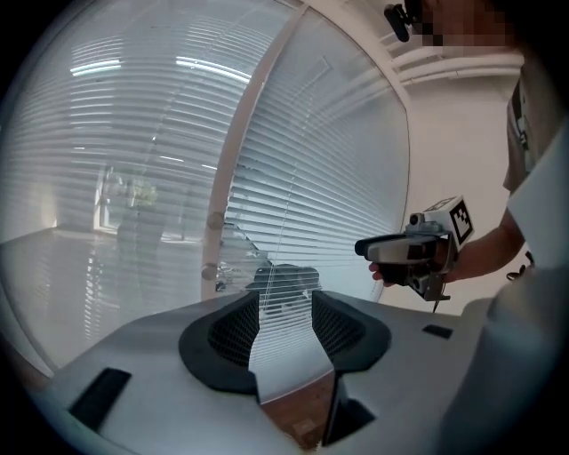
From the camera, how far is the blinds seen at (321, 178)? About 391 mm
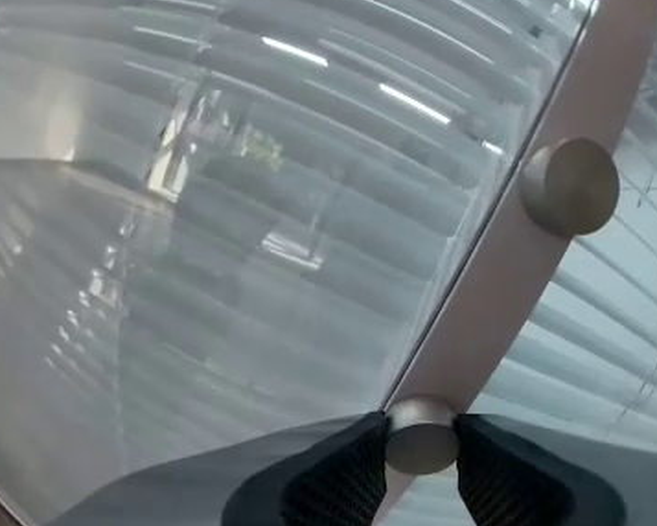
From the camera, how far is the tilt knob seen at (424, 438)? About 84 mm
